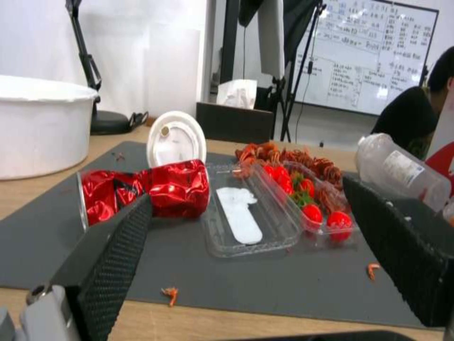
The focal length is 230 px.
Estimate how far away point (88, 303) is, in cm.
6.7
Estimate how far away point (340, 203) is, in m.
0.333
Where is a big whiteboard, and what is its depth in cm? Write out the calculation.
Pixel: (373, 52)
Endpoints: (313, 45), (424, 65)
Apparent size = √((424 − 313)² + (65 − 45)²) = 113 px
Physical size ≈ 122.8 cm
Depth = focal length × physical size / apparent size = 230 × 122.8 / 113 = 249.9 cm
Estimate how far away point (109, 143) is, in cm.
51.4
